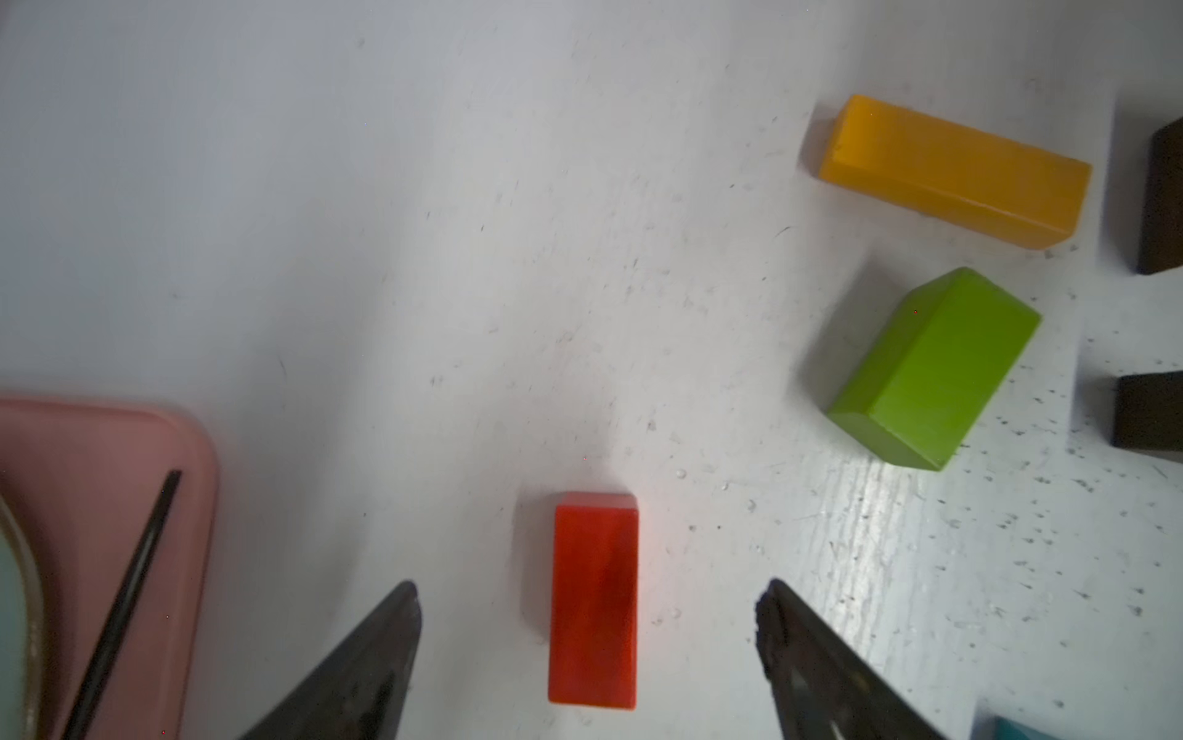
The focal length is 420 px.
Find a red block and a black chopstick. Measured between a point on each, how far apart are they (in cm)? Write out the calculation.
Red block: pixel (593, 602), depth ~ 13.8 cm
Black chopstick: pixel (100, 664), depth ~ 17.4 cm
Offset in the image plane ~ 21.2 cm
Depth offset = 17.4 - 13.8 = 3.6 cm
Total distance = sqrt(offset in the image plane**2 + depth offset**2) = sqrt(21.2**2 + 3.6**2) = 21.5 cm
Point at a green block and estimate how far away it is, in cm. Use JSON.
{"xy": [909, 404], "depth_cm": 13.9}
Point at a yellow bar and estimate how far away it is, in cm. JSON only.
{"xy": [1004, 189], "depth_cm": 15.9}
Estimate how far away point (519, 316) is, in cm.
18.5
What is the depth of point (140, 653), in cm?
17.7
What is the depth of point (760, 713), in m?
0.16
